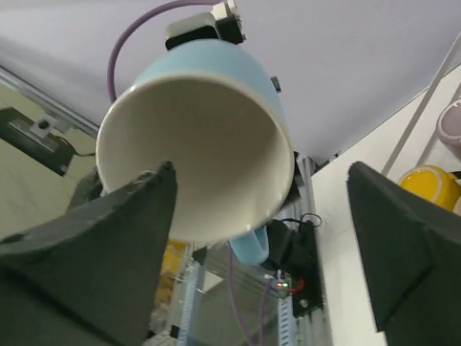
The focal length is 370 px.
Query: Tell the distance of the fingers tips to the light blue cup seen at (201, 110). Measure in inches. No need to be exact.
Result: The gap from the gripper tips to the light blue cup seen at (201, 110) is around 3 in.
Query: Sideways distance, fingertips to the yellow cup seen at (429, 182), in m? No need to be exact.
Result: The side-to-side move that centers the gripper on the yellow cup seen at (429, 182) is 0.21 m to the right.
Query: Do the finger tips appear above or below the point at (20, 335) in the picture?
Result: The finger tips appear above the point at (20, 335) in the picture.
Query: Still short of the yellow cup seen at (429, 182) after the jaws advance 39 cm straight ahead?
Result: No
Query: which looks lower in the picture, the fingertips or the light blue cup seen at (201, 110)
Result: In the picture, the fingertips appear lower than the light blue cup seen at (201, 110).
